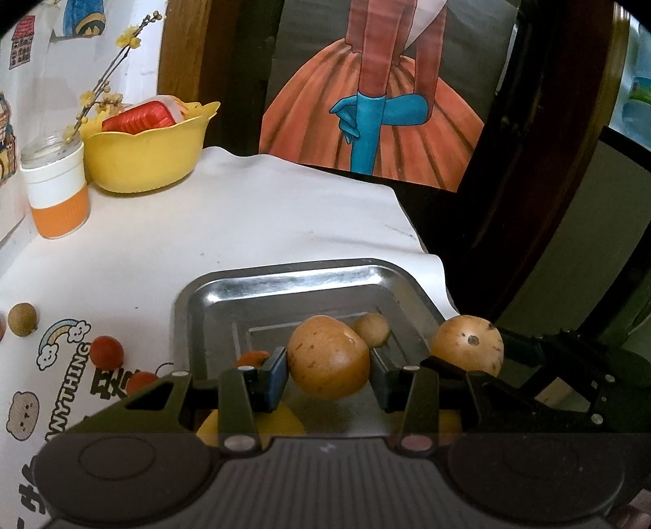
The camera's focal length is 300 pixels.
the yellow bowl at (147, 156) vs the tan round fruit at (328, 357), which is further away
the yellow bowl
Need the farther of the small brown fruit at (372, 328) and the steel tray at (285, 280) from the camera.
the steel tray
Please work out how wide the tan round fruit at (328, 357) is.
4.0 cm
